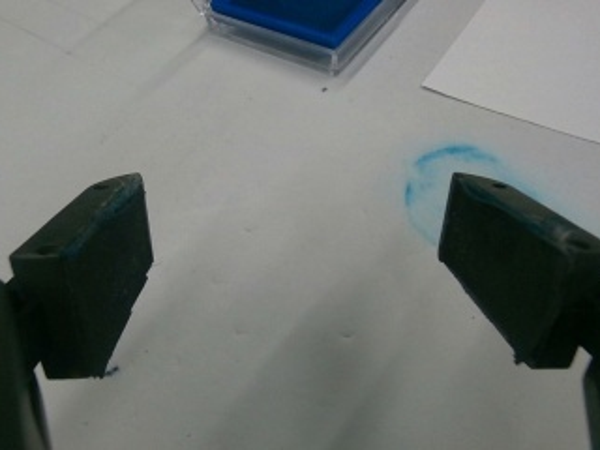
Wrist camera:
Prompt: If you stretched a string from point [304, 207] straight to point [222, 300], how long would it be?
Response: Just about 0.049 m.

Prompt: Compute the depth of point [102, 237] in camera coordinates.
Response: I'd say 0.077 m.

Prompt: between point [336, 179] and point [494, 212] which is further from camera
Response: Point [336, 179] lies farther out.

